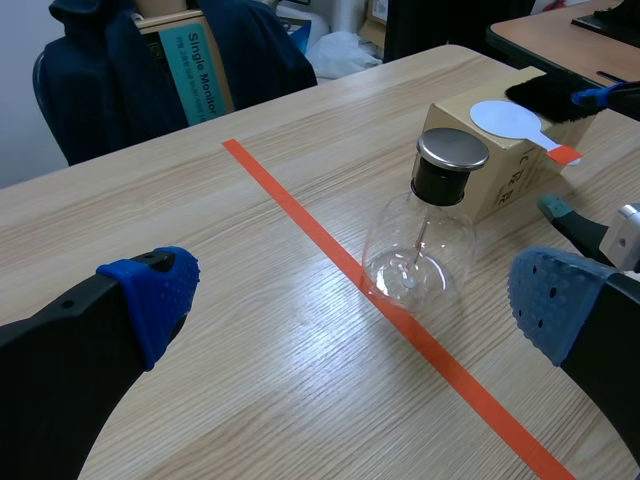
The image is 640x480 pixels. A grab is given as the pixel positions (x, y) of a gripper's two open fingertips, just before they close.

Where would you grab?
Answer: [[407, 157], [469, 211]]

